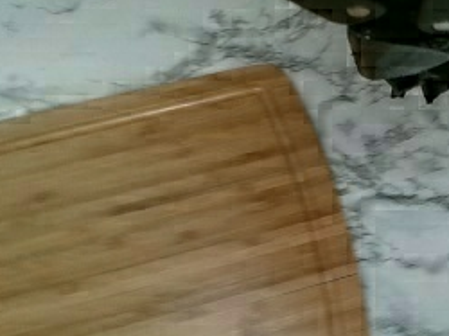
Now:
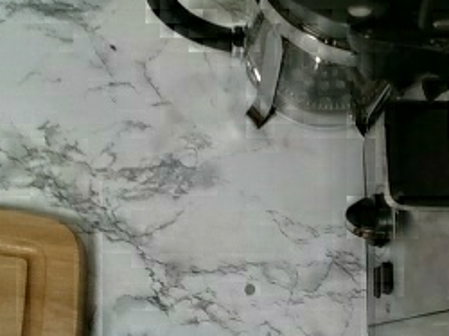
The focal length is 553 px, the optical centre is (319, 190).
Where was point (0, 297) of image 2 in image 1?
[255, 123]
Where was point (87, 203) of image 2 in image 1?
[268, 54]
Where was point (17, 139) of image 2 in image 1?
[199, 30]
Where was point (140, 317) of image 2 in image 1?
[340, 110]
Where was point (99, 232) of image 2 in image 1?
[285, 69]
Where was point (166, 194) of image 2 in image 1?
[316, 28]
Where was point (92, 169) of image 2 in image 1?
[259, 30]
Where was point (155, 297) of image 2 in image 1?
[342, 95]
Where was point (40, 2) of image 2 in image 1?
out of view
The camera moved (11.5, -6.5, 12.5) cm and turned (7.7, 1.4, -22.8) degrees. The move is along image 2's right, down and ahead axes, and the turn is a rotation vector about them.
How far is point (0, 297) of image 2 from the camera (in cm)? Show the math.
Match in image 1: (255, 123)
Lens distortion: small
Without the rotation = (255, 123) rotated by (-7.7, -1.4, 22.8) degrees = (259, 174)
Shift in x = 259 - 0 = 259 px
Pixels from centre = 259 - 319 = -60 px
Depth = (focal length * move right - pixels from centre * move ahead) / shift = (553 * 11.5 - (-60) * 12.5) / 259 = (6359.5 - (-750)) / 259 = 7109.5 / 259 = 27.4 cm
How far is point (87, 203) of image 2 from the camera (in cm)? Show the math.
Match in image 1: (268, 54)
Lens distortion: small
Without the rotation = (268, 54) rotated by (-7.7, -1.4, 22.8) degrees = (297, 117)
Shift in x = 297 - 87 = 210 px
Pixels from centre = 297 - 319 = -22 px
Depth = (focal length * move right - pixels from centre * move ahead) / shift = (553 * 11.5 - (-22) * 12.5) / 210 = (6359.5 - (-275)) / 210 = 6634.5 / 210 = 31.6 cm
